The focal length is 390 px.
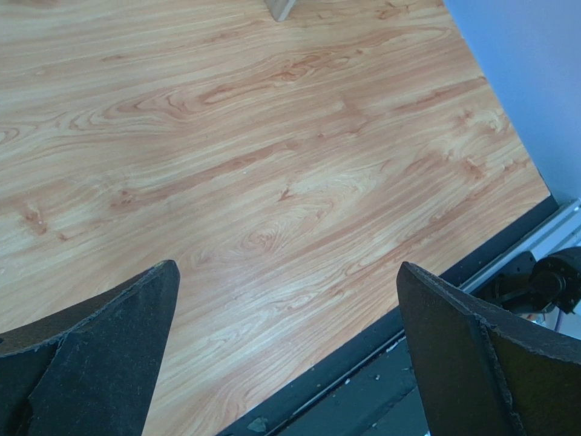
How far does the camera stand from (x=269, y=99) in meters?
0.546

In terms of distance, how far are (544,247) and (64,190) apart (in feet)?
2.444

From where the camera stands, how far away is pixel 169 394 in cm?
40.3

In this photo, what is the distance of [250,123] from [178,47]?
134 millimetres

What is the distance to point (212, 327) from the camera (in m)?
0.438

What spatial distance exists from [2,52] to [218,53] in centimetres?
24.5

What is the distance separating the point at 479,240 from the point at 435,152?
0.519ft

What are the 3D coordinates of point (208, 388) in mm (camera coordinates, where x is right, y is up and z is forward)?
(-88, -183, 419)

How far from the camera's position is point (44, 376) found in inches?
2.61

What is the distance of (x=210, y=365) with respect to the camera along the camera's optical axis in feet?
1.400

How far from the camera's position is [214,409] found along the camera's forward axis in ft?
1.366

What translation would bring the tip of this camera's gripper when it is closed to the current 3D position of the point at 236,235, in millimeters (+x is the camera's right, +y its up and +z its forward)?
(-64, -1, 327)

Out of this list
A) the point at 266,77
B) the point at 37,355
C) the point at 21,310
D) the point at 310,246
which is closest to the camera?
the point at 37,355

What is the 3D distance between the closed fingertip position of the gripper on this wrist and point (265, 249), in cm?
33.9

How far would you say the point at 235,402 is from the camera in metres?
0.426

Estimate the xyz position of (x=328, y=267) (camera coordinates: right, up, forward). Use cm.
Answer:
(4.9, -6.5, 51.3)

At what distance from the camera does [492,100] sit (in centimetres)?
73.9

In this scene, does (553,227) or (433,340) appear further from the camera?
(553,227)

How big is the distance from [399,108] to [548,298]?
0.350 meters

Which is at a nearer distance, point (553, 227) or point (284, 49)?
point (284, 49)

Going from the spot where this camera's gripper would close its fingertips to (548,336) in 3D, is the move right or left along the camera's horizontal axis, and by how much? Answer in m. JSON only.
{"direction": "right", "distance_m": 0.054}

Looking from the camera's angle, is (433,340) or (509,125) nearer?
(433,340)

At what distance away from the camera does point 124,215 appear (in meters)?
0.432

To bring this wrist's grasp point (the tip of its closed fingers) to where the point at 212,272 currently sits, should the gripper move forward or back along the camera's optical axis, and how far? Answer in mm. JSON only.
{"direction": "forward", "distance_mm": 304}

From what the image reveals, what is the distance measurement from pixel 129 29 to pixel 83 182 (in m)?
0.210

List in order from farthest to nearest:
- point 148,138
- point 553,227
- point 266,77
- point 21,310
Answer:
point 553,227 → point 266,77 → point 148,138 → point 21,310

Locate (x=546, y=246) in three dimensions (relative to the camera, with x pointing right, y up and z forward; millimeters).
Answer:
(452, -51, 690)
